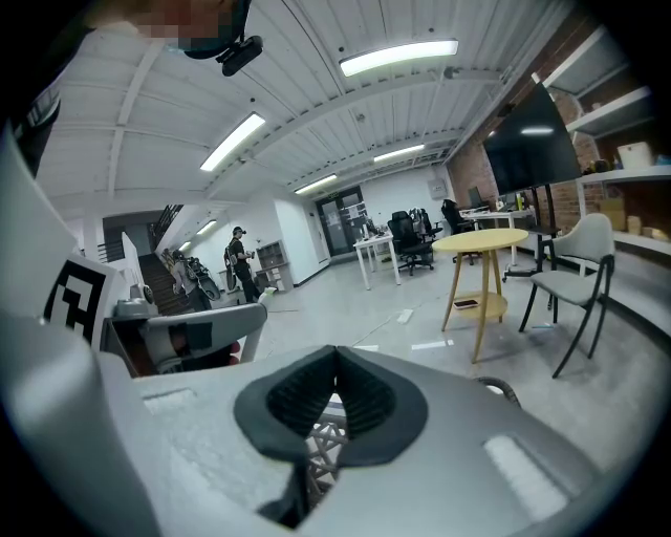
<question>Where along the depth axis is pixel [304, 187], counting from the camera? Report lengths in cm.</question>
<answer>382.4cm</answer>
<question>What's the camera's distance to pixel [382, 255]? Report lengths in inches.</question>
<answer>172.0in</answer>
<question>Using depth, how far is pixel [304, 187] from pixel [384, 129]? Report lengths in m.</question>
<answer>2.335m</answer>
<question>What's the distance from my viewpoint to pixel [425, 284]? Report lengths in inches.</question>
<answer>80.1in</answer>
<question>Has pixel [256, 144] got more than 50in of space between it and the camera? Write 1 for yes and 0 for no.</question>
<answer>1</answer>
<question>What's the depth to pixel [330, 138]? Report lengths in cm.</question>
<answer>263.4cm</answer>
